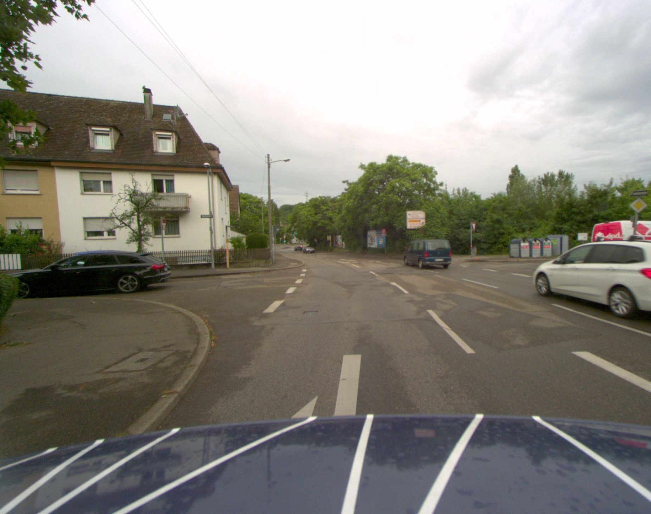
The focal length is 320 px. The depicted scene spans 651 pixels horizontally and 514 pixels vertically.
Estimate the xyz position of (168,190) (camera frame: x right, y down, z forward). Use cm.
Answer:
(-1037, -457, 2390)

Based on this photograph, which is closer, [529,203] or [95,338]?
[95,338]

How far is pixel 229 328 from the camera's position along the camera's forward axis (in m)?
7.31

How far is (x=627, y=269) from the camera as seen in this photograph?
5769 millimetres

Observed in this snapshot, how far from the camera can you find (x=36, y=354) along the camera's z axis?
570 cm

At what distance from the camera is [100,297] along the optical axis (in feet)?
41.8

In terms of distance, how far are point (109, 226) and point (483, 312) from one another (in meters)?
23.8

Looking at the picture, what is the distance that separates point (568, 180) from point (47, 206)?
46854 mm

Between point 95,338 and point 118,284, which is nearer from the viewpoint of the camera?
point 95,338

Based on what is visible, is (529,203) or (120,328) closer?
(120,328)

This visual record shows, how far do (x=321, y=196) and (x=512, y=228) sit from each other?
149 ft

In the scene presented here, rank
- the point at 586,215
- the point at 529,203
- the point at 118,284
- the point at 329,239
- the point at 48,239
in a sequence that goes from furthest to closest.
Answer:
the point at 329,239
the point at 529,203
the point at 586,215
the point at 48,239
the point at 118,284

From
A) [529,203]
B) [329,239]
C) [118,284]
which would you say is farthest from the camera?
[329,239]

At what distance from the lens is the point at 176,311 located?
376 inches

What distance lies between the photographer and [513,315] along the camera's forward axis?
7.04 metres

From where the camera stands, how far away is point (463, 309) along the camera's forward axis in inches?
307

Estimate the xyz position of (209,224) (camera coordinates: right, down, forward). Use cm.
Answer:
(-782, -234, 2419)

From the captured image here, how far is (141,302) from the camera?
36.7 feet

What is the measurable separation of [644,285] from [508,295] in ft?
14.8

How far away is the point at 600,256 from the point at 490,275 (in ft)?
30.0

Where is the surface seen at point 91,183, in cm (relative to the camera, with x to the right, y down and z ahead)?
(-1459, -471, 2310)

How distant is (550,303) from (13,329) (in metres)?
12.3

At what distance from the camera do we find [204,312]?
9098mm
